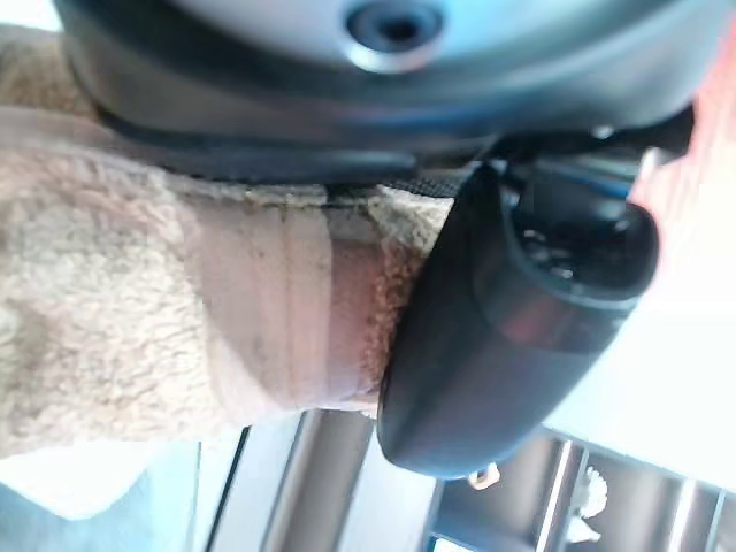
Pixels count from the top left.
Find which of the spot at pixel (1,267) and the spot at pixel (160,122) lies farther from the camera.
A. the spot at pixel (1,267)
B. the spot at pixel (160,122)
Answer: A. the spot at pixel (1,267)
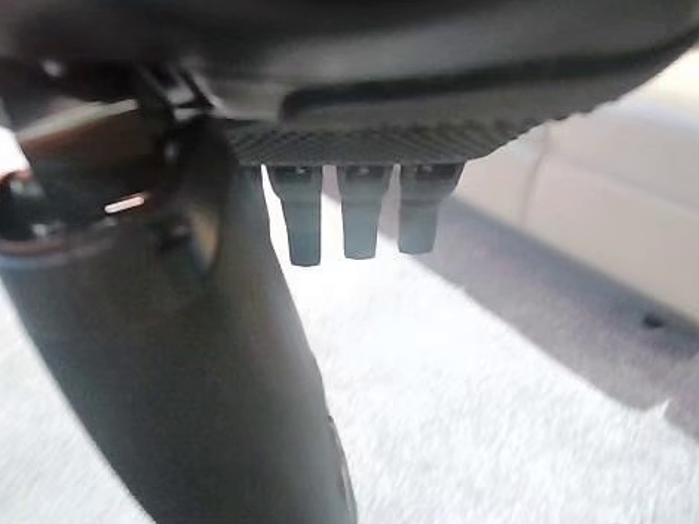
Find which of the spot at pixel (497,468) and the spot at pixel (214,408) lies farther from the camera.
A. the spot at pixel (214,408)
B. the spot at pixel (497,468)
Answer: B. the spot at pixel (497,468)
